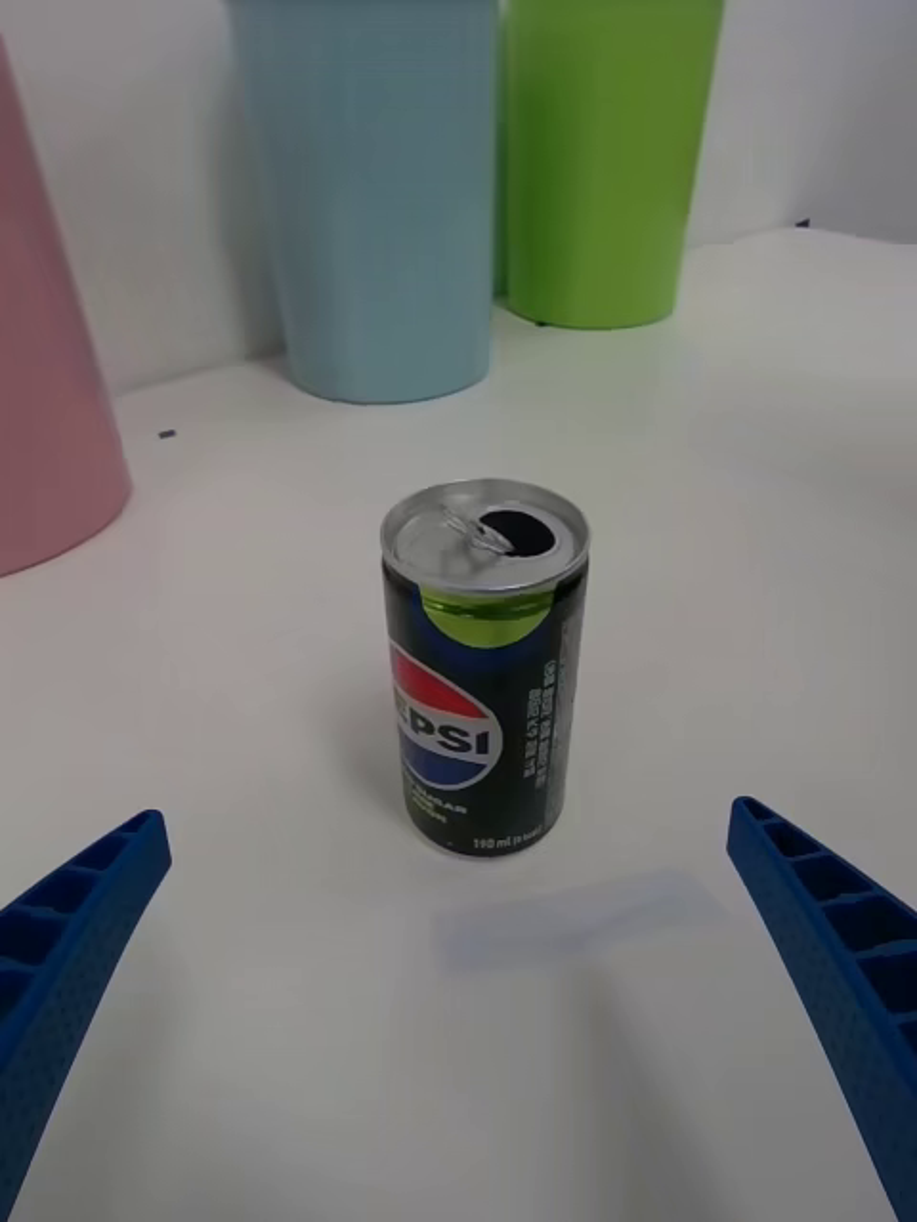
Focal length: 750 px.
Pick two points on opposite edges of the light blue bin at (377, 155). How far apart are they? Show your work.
True size ~ 14.4 cm
Endpoints: (264, 201), (491, 201)
Size in pixels = 491 - 264 = 227 px
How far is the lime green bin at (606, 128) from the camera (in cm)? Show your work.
True size ~ 14.6 cm
Endpoints: (509, 164), (696, 164)
Size in pixels = 696 - 509 = 187 px
Distance from the camera = focal length * true size / size in pixels = 750 * 14.6 / 187 = 58.6 cm
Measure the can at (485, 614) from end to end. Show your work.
True size ~ 11.1 cm
Endpoints: (485, 480), (485, 856)
Size in pixels = 856 - 480 = 376 px
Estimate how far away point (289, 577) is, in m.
0.355
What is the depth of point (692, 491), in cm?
40.6
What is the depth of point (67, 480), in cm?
36.7
